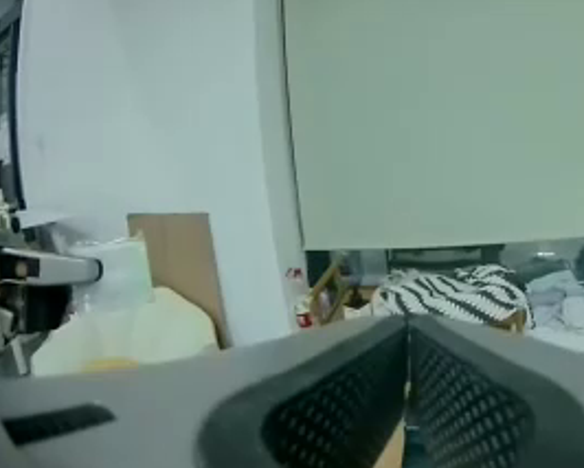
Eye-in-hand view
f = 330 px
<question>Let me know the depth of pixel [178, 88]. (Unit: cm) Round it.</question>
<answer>158 cm</answer>
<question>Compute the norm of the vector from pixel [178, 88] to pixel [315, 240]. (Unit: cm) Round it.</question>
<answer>99 cm</answer>
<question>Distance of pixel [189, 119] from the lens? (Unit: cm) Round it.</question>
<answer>159 cm</answer>
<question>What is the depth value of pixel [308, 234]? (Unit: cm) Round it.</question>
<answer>170 cm</answer>
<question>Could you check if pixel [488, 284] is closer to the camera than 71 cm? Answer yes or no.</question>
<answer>no</answer>
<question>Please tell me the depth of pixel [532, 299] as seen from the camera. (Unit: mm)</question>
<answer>1248 mm</answer>
